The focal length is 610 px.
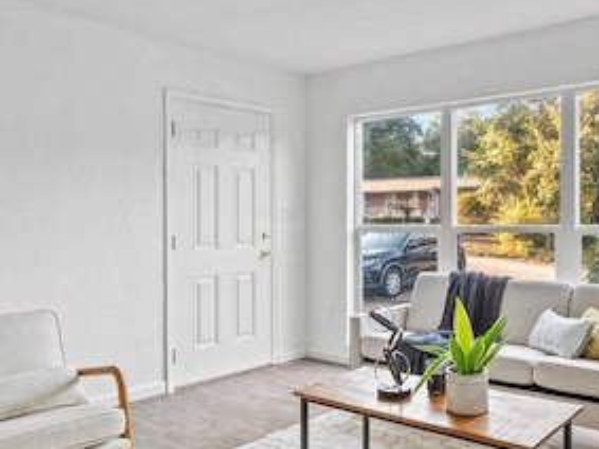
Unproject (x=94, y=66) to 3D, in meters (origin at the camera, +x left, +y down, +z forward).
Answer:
(1.27, -1.00, 4.08)

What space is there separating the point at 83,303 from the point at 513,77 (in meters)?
3.19

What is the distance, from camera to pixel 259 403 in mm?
4049

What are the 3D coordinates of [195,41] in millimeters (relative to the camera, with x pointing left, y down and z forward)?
(703, -1291, 4437)

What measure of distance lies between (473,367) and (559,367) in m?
0.93

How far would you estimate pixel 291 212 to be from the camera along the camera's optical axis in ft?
17.3

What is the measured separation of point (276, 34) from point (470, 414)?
9.51 feet

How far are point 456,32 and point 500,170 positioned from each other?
1.00 m

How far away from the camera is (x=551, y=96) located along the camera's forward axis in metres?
3.93

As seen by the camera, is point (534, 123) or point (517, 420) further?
point (534, 123)

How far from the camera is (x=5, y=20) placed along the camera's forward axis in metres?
3.71

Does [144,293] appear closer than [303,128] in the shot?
Yes

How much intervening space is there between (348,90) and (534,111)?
1624 mm

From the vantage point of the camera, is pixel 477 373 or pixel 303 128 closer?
pixel 477 373

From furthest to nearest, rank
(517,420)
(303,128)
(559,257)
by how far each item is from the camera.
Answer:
(303,128) > (559,257) > (517,420)

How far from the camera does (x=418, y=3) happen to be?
3513 millimetres

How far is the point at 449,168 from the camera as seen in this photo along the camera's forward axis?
4.52 m

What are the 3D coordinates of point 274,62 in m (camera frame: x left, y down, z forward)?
(0.18, -1.30, 4.97)

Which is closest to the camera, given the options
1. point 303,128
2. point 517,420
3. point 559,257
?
point 517,420

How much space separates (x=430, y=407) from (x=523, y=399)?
0.45 metres

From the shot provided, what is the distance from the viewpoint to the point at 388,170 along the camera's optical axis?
4.94m

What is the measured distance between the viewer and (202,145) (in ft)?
15.2

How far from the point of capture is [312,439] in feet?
10.9
